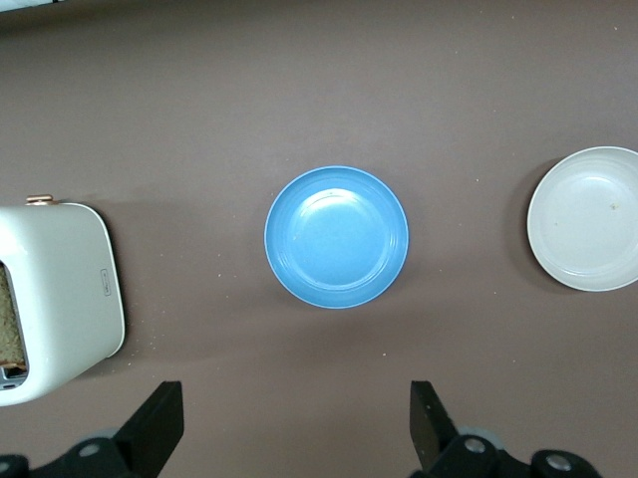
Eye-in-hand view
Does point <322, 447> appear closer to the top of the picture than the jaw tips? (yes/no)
No
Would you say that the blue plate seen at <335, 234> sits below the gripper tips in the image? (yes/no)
No
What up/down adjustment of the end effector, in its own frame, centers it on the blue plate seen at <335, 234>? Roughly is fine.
0.04 m up
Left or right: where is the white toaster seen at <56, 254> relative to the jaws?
Left
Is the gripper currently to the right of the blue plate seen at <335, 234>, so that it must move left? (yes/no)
No
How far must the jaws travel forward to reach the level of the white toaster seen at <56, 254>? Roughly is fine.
0.28 m
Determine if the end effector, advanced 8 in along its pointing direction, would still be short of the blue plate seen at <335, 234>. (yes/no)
Yes
